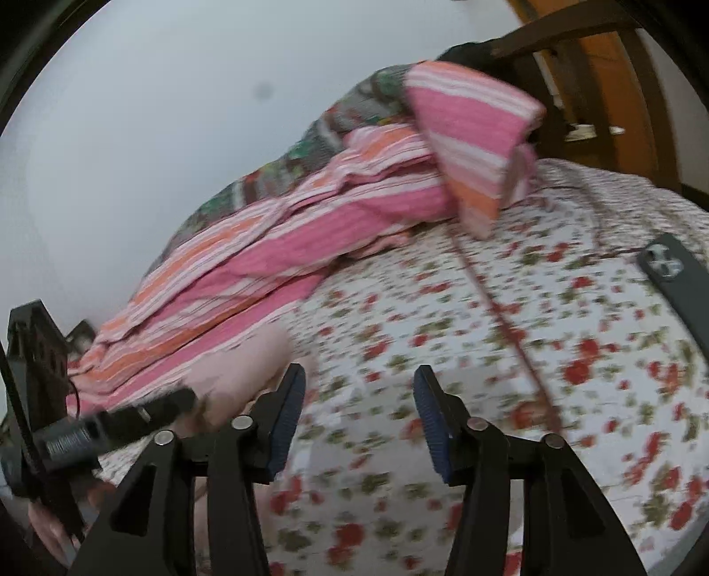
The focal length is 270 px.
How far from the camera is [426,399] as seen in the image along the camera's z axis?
0.10 m

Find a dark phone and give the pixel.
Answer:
(678, 284)

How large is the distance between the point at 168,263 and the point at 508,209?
2.439 ft

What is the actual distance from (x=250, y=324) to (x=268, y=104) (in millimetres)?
568

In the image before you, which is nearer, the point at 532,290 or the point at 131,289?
the point at 532,290

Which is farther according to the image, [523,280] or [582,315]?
[523,280]

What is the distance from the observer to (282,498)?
158 millimetres

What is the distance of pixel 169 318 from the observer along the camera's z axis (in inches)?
20.87

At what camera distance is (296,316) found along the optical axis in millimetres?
445

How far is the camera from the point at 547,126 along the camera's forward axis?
337 millimetres

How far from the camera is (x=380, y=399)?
0.674 ft

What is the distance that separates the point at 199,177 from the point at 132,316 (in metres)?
0.43

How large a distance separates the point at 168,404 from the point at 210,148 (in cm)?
73.4

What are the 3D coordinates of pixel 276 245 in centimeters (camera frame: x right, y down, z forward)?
(-15.2, -10.2, 47.4)

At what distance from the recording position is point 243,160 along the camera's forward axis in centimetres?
61.3

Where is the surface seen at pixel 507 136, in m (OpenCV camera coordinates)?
(0.177, -0.198, 0.247)

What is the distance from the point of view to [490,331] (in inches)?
8.11

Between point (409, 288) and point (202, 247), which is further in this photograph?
point (202, 247)
